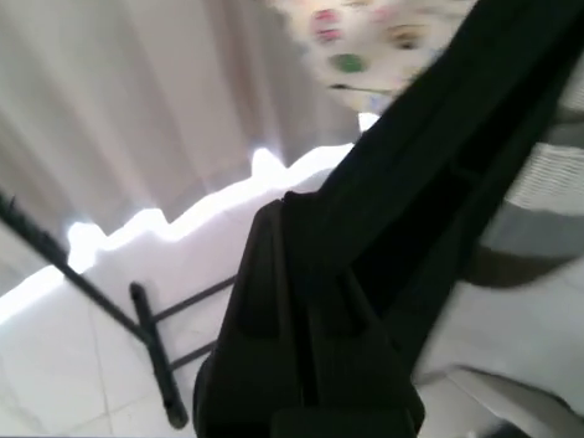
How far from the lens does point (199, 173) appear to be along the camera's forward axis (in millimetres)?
1218

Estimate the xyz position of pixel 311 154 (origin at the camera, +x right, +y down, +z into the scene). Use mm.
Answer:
(58, -205, 1304)

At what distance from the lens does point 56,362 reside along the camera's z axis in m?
0.984

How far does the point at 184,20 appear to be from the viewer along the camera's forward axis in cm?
87.1

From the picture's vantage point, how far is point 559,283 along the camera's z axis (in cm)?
104.4

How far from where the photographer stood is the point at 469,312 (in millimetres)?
1017

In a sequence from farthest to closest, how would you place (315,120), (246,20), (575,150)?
(315,120), (246,20), (575,150)

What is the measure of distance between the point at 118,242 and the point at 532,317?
1105 mm

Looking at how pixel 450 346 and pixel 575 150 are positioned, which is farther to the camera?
pixel 450 346

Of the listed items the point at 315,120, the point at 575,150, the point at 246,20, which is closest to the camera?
the point at 575,150

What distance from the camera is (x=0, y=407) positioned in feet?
3.046

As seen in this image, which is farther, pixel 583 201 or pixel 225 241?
pixel 225 241

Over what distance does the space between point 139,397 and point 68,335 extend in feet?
0.891

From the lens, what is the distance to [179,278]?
3.604ft

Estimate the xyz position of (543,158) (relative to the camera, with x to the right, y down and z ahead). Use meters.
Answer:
(0.398, -0.097, 0.686)

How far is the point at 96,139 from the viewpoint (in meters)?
0.971

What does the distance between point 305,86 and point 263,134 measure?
186mm

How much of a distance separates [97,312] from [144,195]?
1.182 feet

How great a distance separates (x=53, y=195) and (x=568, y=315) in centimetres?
131.5

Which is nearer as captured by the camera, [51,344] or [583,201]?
[583,201]

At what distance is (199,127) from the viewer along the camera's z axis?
1098 millimetres

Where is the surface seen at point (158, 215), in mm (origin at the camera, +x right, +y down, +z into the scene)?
(-414, -11, 1206)

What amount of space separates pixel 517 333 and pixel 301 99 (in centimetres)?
81.6
